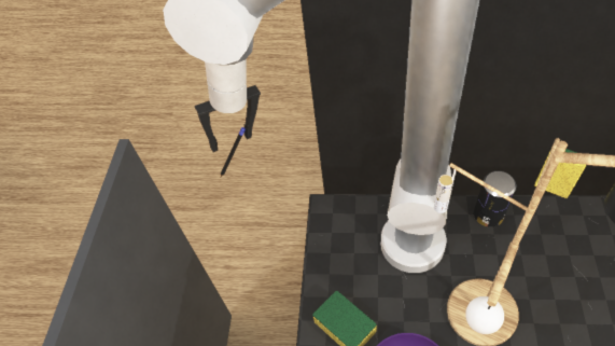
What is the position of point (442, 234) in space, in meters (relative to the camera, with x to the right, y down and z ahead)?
(0.283, 0.128, 1.032)

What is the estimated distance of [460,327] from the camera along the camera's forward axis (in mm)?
928

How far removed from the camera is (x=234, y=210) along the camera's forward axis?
211.7 cm

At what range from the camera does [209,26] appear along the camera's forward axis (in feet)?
2.07

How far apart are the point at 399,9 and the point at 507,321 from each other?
0.68 meters

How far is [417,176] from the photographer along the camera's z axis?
81.6cm

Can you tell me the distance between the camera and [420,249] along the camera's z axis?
1.00 metres

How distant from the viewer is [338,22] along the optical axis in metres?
1.14

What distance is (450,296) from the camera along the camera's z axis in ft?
3.18

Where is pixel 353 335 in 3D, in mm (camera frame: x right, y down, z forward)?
(87, 301, 916)

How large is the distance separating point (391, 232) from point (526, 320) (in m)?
0.32

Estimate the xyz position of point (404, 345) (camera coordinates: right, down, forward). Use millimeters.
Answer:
(182, 321, 914)

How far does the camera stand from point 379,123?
1373 mm

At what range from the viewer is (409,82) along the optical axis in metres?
0.69
